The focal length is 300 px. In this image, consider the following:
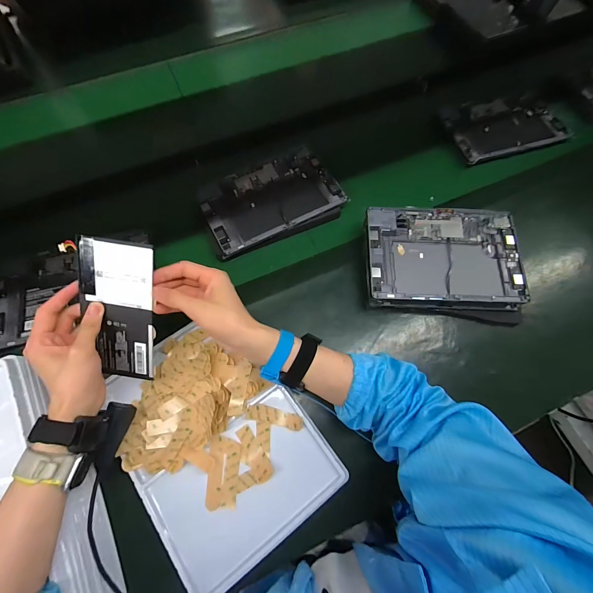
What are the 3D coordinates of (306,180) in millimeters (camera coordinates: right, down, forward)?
(19, -228, 592)

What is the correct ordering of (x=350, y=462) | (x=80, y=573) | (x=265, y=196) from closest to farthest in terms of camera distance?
(x=80, y=573) < (x=350, y=462) < (x=265, y=196)

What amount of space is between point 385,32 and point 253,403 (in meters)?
1.150

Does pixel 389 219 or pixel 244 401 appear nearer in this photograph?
pixel 244 401

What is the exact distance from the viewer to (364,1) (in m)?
0.926

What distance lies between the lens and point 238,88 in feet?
2.381

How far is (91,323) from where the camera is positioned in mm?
352

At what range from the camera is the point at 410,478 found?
11.22 inches

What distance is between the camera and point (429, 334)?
0.504 meters

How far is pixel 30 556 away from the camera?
11.21 inches

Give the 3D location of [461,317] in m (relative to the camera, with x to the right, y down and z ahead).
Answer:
(0.275, 0.034, 0.502)

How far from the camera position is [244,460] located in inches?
16.91

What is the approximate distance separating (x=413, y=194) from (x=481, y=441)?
45.7cm

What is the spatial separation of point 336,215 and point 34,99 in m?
0.827

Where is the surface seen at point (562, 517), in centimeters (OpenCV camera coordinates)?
(19.4, 16.1, 21.9)

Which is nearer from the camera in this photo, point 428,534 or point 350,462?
point 428,534

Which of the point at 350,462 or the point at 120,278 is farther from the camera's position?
the point at 350,462

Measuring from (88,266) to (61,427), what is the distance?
0.175m

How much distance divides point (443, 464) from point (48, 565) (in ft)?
1.338

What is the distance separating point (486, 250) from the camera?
1.699ft

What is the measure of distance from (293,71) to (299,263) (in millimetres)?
527

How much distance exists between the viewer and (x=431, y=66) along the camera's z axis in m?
0.756

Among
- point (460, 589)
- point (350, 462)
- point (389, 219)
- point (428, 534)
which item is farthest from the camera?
point (389, 219)
